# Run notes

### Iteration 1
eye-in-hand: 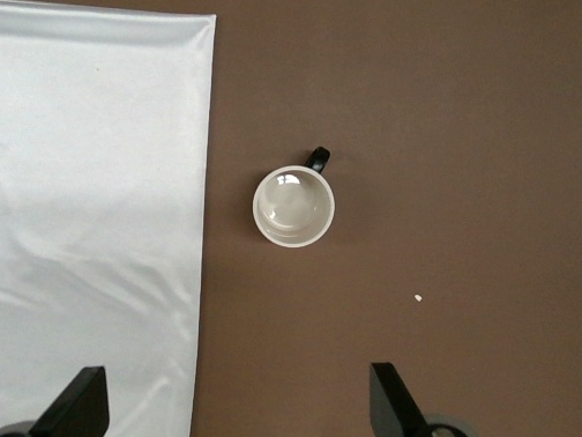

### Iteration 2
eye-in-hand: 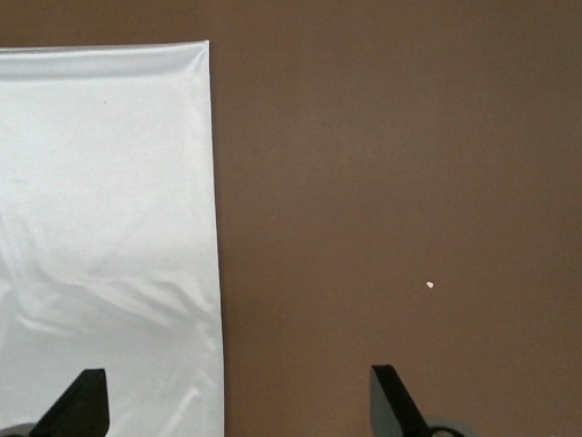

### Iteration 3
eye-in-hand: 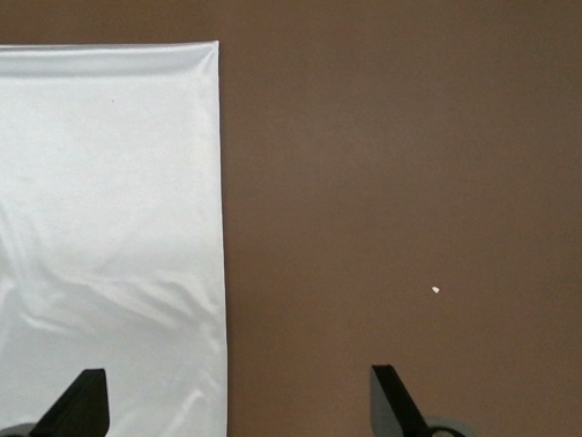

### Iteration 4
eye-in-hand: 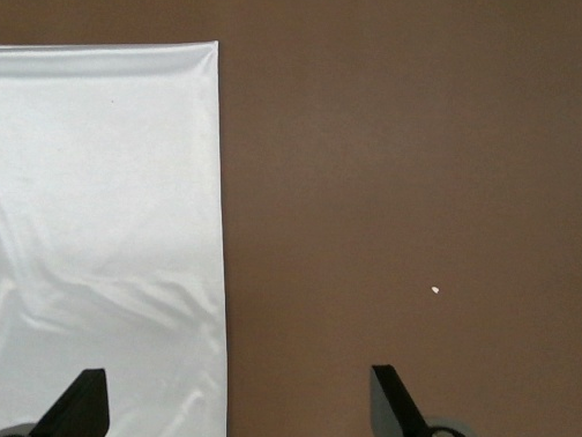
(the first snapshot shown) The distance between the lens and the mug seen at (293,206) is 604 millimetres.
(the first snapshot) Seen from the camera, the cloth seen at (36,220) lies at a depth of 580 millimetres.
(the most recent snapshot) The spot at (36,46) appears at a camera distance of 591 millimetres.
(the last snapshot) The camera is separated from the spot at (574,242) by 662 millimetres.
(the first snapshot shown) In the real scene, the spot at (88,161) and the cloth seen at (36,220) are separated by 107 millimetres, point to point.
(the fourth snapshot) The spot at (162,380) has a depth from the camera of 639 millimetres.
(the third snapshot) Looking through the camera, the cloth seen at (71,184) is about 607 millimetres away.
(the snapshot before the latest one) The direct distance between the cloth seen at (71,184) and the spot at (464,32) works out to 591 millimetres.
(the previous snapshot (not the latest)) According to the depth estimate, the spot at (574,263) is 664 millimetres from the camera.
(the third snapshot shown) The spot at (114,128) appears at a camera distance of 607 millimetres.
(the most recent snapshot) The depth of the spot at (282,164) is 629 millimetres.
